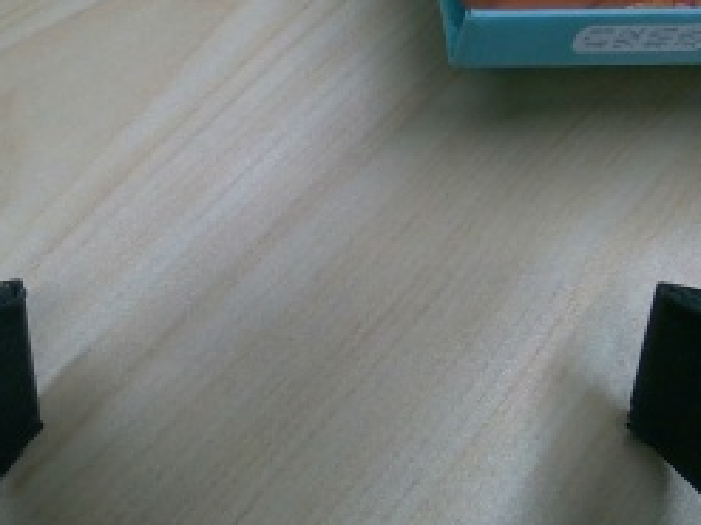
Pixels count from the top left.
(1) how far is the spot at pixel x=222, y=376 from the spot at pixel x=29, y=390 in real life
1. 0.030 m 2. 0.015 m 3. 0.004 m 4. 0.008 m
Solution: 1
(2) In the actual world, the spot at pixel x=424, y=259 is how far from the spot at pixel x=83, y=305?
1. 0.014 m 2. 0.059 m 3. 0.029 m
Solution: 2
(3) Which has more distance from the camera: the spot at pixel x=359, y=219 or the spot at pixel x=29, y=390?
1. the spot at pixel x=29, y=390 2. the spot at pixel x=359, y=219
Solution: 2
